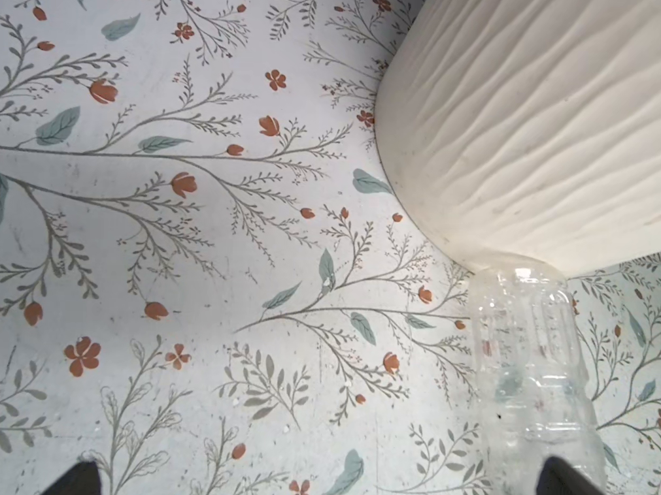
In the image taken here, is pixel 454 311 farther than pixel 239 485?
Yes

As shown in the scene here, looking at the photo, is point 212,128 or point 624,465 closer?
point 212,128

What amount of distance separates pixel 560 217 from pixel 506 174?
3.7cm

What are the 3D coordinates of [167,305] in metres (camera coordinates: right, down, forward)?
(-0.090, 0.029, 0.241)

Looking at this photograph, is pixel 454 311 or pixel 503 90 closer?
pixel 503 90

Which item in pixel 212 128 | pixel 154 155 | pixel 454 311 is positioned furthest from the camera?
pixel 454 311

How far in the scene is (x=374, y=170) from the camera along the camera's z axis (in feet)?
1.075

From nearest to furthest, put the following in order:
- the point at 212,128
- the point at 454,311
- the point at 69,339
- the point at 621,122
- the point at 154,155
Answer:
the point at 621,122
the point at 69,339
the point at 154,155
the point at 212,128
the point at 454,311

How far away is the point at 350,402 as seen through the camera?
0.262 meters

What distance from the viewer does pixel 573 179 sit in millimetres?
221

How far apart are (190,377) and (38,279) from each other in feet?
0.296

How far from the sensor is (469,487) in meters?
0.273

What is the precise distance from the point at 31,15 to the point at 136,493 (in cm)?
26.6

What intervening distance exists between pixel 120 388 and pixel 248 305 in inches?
3.03

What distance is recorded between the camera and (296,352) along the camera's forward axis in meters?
0.259

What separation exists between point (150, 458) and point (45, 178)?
0.492ft

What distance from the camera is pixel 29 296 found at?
216mm

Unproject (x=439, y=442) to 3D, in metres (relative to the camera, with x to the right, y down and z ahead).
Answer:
(0.066, 0.111, 0.275)

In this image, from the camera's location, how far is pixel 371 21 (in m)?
0.381

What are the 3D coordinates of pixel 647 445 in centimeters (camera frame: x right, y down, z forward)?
(23.4, 13.6, 33.8)

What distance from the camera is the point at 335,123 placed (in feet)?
1.076

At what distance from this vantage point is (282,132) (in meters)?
0.307

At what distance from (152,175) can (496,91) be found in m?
0.197
